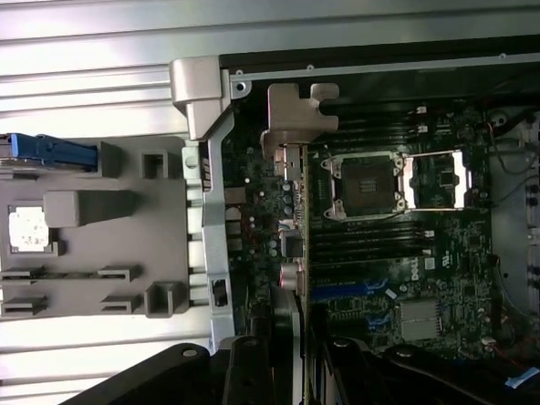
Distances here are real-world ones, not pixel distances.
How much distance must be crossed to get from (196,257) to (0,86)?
303 mm

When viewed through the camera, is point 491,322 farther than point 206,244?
Yes

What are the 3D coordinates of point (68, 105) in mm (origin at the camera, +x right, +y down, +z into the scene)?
(-235, -113, 417)

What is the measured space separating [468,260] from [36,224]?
496 mm

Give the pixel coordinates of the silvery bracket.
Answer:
(292, 115)

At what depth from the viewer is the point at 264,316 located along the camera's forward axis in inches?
5.34

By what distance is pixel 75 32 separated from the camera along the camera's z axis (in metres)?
0.413

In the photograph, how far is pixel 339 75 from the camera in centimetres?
25.9

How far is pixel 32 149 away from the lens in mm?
265

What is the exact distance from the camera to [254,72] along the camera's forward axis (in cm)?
25.2

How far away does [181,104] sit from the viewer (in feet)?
0.853

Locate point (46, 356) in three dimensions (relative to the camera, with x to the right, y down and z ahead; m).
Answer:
(-0.271, 0.187, 0.427)

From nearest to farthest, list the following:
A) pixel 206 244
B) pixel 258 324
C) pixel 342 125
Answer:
1. pixel 258 324
2. pixel 206 244
3. pixel 342 125

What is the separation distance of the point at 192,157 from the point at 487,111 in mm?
345

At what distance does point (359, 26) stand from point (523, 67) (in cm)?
19.6

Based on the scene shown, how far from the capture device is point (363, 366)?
93 millimetres

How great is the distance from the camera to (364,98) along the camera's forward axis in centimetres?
37.5

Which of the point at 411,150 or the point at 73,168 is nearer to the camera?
the point at 73,168
